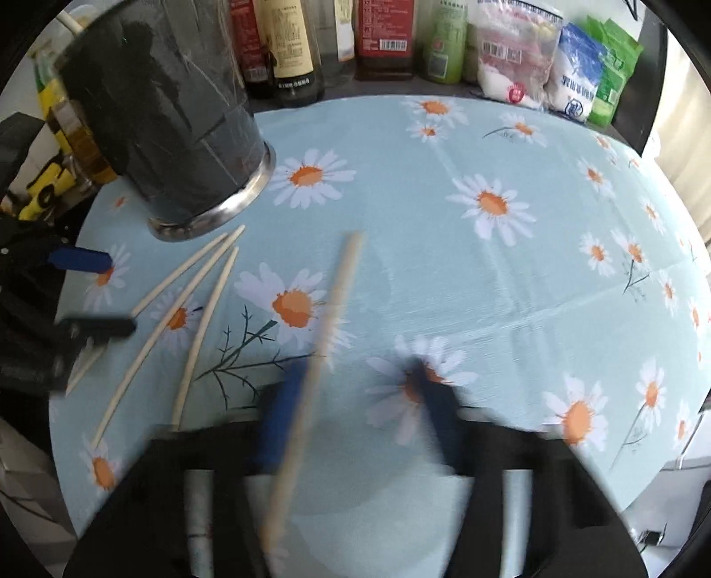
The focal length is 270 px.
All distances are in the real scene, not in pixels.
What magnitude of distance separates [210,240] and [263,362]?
0.301ft

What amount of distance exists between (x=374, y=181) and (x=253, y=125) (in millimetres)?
96

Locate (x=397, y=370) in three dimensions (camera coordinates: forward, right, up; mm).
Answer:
(127, 21, -36)

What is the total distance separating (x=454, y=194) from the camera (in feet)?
0.56

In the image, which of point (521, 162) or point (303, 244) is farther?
point (521, 162)

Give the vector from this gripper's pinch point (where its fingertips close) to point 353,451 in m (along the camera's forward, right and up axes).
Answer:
(-0.017, -0.002, -0.036)

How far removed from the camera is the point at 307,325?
0.450 ft

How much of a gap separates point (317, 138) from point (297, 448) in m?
0.22

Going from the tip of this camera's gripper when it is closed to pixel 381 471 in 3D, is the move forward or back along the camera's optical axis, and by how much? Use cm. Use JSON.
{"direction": "back", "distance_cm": 2.2}

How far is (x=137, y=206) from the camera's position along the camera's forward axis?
0.18 metres

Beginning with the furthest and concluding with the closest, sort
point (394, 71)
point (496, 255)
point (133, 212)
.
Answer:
point (394, 71)
point (133, 212)
point (496, 255)

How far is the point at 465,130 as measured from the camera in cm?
20.8

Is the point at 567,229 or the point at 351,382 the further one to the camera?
the point at 567,229

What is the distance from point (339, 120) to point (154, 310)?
0.709 feet

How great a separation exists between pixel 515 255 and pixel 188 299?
0.20 meters

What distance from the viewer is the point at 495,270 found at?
148mm

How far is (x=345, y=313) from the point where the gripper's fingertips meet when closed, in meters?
0.03

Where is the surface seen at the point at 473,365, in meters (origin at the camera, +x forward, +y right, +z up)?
(0.127, 0.060, -0.036)

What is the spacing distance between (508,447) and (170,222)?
0.715 feet

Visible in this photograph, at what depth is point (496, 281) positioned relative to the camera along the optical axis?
0.476 feet

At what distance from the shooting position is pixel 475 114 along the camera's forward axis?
222mm

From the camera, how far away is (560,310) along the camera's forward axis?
0.449 feet

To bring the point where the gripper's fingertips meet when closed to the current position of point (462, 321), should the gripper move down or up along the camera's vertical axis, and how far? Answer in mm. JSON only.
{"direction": "up", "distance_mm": 23}

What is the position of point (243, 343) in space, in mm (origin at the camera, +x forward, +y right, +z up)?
(134, -58, -25)

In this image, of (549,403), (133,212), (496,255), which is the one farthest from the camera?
(133,212)

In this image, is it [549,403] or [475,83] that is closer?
[549,403]

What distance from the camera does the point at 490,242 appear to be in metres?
0.16
